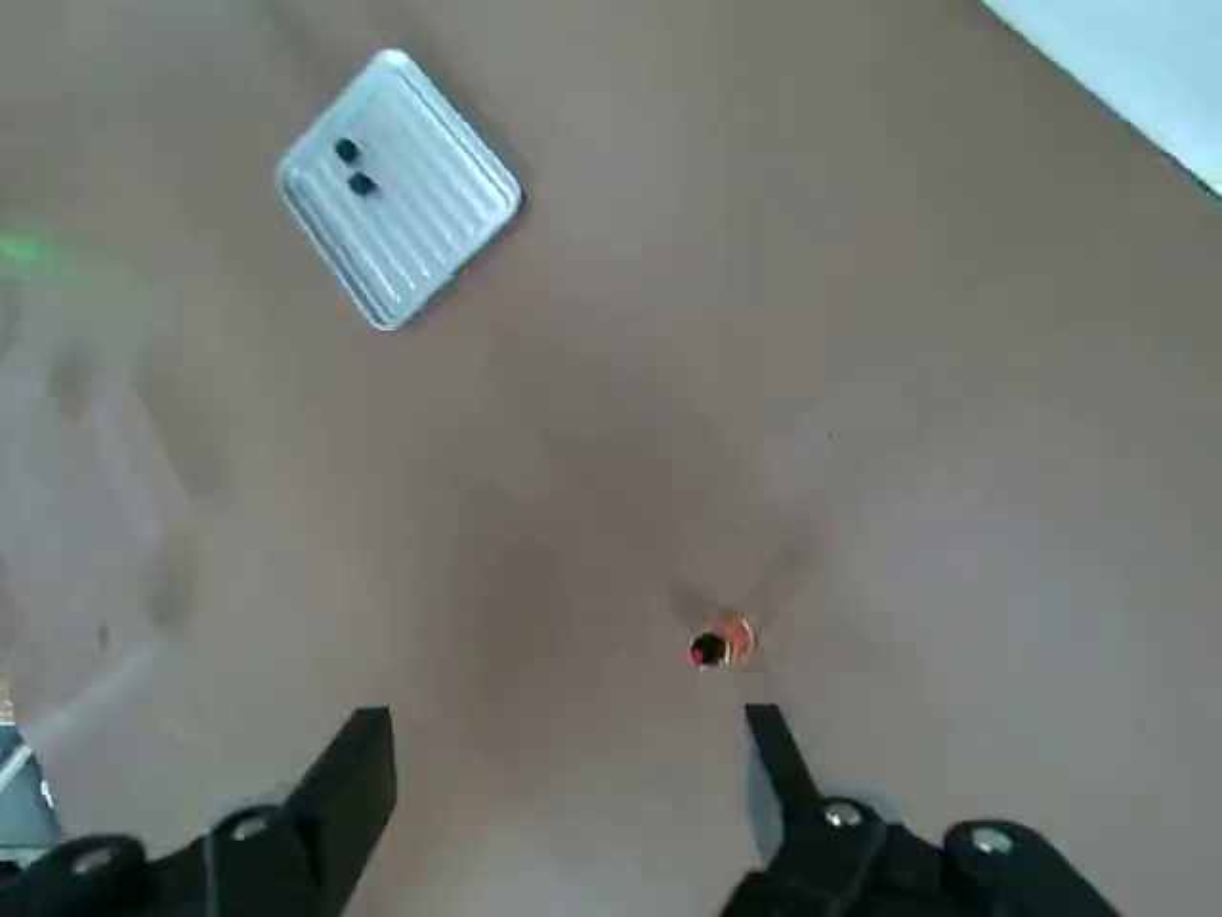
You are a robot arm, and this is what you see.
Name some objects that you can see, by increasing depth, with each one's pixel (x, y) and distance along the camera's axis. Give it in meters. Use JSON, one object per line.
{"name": "small orange cylinder", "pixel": [730, 639], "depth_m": 0.525}
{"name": "silver metal tray", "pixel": [392, 186], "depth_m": 0.754}

